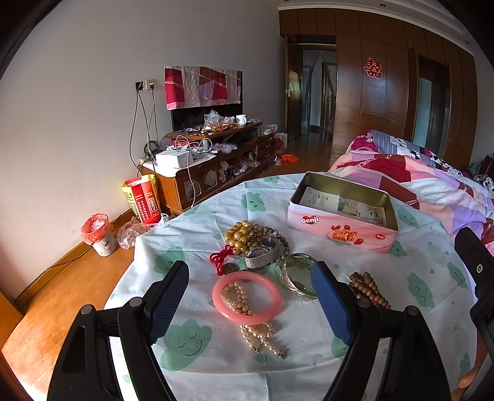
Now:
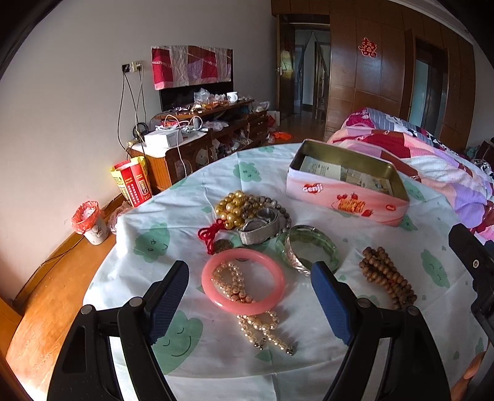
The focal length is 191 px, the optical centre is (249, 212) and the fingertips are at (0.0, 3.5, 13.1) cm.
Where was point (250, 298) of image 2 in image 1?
[251, 312]
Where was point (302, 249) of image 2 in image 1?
[297, 274]
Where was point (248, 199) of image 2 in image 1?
[253, 229]
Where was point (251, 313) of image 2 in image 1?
[251, 324]
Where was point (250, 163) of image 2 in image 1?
[256, 193]
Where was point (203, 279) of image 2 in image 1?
[213, 295]
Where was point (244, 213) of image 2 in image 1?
[249, 242]
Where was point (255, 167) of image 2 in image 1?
[261, 197]
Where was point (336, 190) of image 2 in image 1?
[331, 221]
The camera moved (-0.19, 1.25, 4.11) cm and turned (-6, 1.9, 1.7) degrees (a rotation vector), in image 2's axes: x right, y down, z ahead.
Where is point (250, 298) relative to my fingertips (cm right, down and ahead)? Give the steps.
In image 1: (251, 312)
Lens distortion: too large to triangulate
Estimated depth ≈ 15.8 cm
Right of the camera ≈ 0.1 cm
Down from the camera ≈ 7.7 cm
From the fingertips = (right, down, depth) − fingertips = (0.1, 7.7, 15.8) − (0.0, 3.5, 13.1) = (0.1, 4.2, 2.7) cm
If I closed now, would that point be between the fingertips? no
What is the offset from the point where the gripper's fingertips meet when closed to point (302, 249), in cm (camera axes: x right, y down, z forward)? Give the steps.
In image 1: (297, 274)
Lens distortion: too large to triangulate
Estimated depth ≈ 20.9 cm
Right of the camera ≈ 6.1 cm
Down from the camera ≈ 4.3 cm
From the fingertips = (right, down, depth) − fingertips = (6.1, 4.3, 20.9) − (0.0, 3.5, 13.1) = (6.1, 0.8, 7.8) cm
If I closed now, would that point be between the fingertips? no
